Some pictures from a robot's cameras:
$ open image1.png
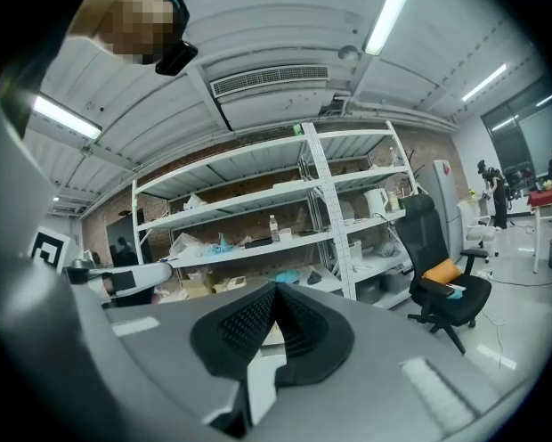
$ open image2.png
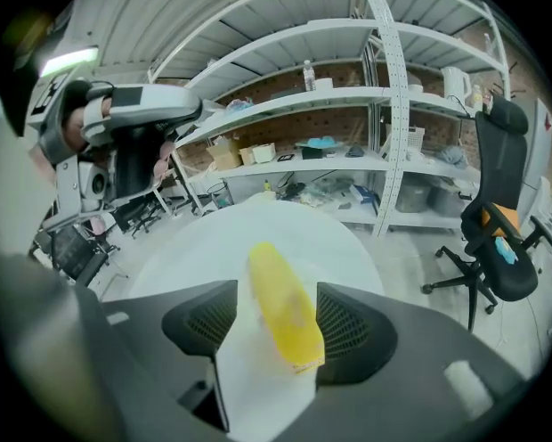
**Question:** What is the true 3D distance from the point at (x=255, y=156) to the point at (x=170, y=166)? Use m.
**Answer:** Approx. 2.38 m

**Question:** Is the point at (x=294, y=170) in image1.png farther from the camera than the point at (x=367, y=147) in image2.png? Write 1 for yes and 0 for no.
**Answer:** 1

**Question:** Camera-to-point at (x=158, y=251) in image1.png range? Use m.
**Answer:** Approx. 1.67 m

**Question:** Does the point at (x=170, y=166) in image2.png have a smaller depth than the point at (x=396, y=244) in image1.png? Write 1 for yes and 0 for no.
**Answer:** 0

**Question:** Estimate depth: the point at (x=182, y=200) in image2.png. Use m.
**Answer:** Approx. 2.65 m

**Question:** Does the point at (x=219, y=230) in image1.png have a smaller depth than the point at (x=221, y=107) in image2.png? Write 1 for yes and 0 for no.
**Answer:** 0

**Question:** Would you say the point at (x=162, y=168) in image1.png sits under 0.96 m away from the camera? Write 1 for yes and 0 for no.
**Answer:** 0

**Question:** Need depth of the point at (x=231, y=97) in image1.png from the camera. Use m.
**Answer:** Approx. 1.09 m

